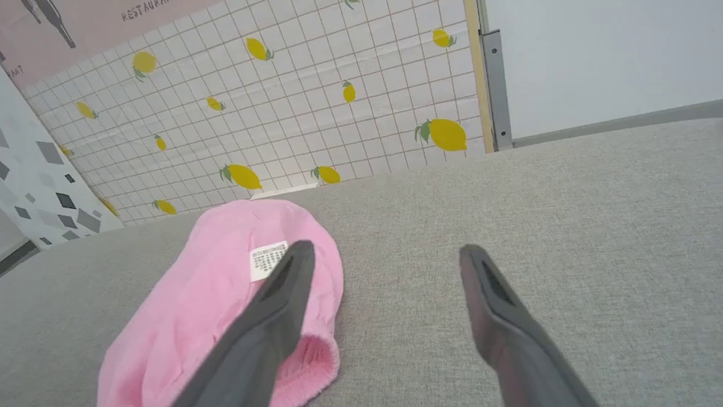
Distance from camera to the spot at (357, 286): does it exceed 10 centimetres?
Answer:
Yep.
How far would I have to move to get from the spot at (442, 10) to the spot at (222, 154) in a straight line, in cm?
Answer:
63.1 centimetres.
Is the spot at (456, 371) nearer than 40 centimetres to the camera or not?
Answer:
Yep.
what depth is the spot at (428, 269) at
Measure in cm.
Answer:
24.6 centimetres.
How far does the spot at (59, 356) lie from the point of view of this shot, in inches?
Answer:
11.5 inches.
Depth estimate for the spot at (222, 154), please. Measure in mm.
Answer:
977 millimetres.
